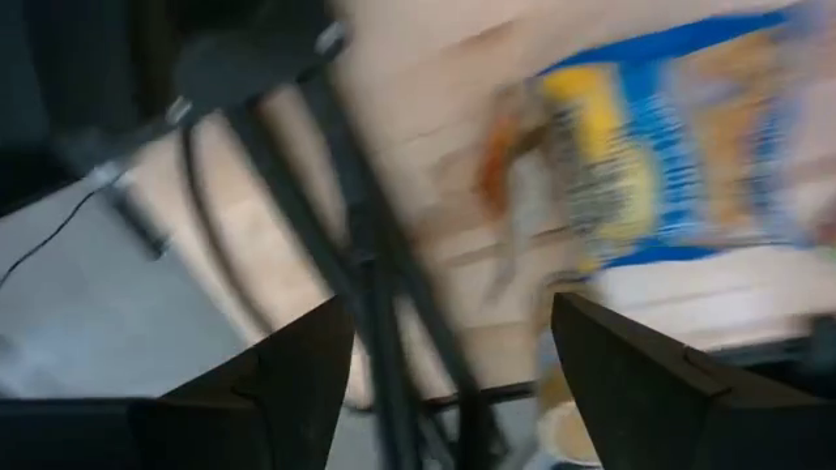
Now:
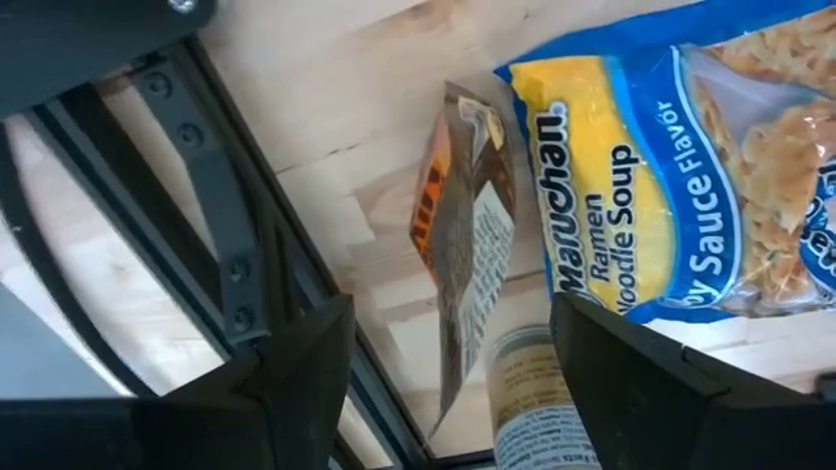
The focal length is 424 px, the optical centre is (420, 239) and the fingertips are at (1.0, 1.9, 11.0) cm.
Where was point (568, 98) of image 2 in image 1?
[577, 95]
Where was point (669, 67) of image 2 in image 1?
[651, 69]
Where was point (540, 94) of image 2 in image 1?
[557, 94]
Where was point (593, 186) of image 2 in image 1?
[593, 157]
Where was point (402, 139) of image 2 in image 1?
[464, 127]
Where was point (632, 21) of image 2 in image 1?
[633, 41]
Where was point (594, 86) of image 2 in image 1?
[596, 86]
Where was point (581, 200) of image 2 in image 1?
[585, 168]
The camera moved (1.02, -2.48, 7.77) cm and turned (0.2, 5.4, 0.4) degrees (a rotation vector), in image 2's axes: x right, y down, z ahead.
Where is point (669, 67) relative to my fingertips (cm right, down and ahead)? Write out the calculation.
In image 1: (651, 69)
Lens distortion: small
Without the rotation = (651, 69) rotated by (-0.2, -5.4, -0.4) degrees = (600, 77)
Shift in x = 600 - 669 = -69 px
Pixels from centre = 600 - 420 = 180 px
Depth = (focal length * move right - pixels from centre * move ahead) / shift = (424 * 1.02 - 180 * 7.77) / (-69) = (432.48 - 1398.6) / (-69) = -966.12 / (-69) = 14.0 cm
Right of the camera = (x - centre x) * depth / focal length = (669 - 420) * 14.0 / 424 = 8.2 cm
Down from the camera = (y - centre y) * depth / focal length = (67 - 239) * 14.0 / 424 = -5.7 cm
Offset = (right, down, depth) - fingertips = (8.2, -5.7, 14.0) - (1.0, 1.9, 11.0) = (7.2, -7.6, 3.0) cm
If I closed now, would that point be between the fingertips? no
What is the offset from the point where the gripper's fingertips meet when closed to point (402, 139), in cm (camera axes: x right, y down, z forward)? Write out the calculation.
In image 1: (464, 127)
Lens distortion: small
Without the rotation = (464, 127) rotated by (-0.2, -5.4, -0.4) degrees = (423, 129)
Shift in x = 423 - 402 = 21 px
Pixels from centre = 423 - 420 = 3 px
Depth = (focal length * move right - pixels from centre * move ahead) / shift = (424 * 1.02 - 3 * 7.77) / 21 = (432.48 - 23.31) / 21 = 409.17 / 21 = 19.5 cm
Right of the camera = (x - centre x) * depth / focal length = (402 - 420) * 19.5 / 424 = -0.8 cm
Down from the camera = (y - centre y) * depth / focal length = (139 - 239) * 19.5 / 424 = -4.6 cm
Offset = (right, down, depth) - fingertips = (-0.8, -4.6, 19.5) - (1.0, 1.9, 11.0) = (-1.8, -6.5, 8.5) cm
If I closed now, would that point be between the fingertips? no
